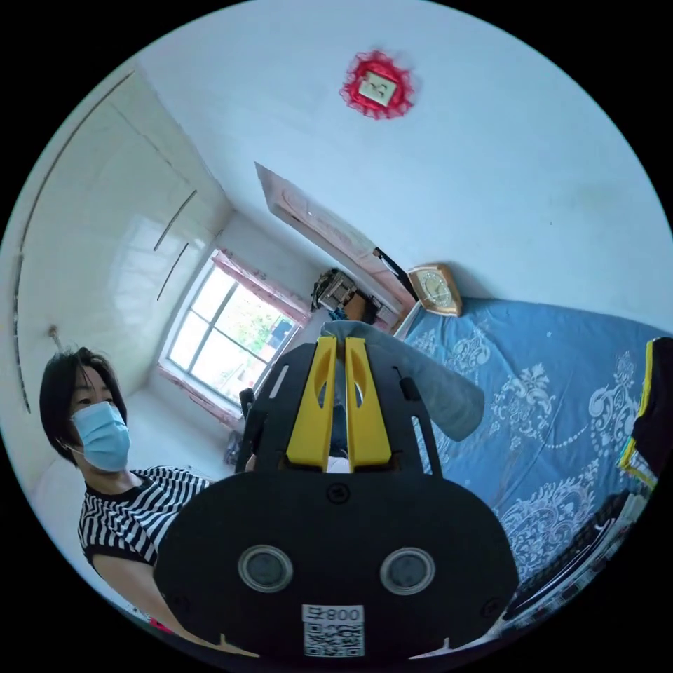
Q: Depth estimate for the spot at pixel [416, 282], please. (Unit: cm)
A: 128.9 centimeters
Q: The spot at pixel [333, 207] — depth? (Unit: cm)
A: 121.6 centimeters
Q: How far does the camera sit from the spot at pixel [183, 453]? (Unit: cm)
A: 338.7 centimeters
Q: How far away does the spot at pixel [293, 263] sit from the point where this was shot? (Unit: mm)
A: 3236 millimeters
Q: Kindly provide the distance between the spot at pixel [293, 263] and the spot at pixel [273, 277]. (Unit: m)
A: 0.419 meters
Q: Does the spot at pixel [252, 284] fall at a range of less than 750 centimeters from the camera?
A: yep
